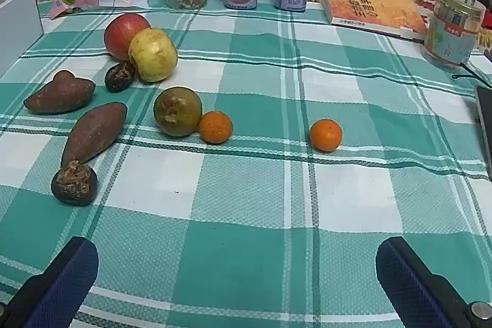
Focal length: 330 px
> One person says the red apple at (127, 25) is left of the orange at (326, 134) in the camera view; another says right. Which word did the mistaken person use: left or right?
right
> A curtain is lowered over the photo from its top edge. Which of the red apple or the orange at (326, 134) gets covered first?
the red apple
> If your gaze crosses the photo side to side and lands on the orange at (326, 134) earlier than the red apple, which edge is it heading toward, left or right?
left
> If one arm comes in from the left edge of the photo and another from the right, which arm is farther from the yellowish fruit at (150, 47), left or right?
right
